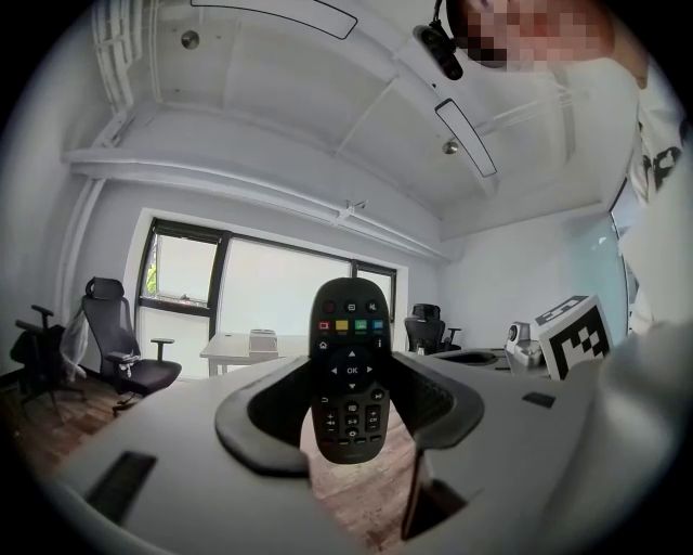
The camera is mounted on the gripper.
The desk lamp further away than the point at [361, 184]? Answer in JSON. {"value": null}
Find the black remote control and give the pixel. Answer in JSON. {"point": [348, 369]}
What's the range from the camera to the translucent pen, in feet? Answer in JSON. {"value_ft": null}
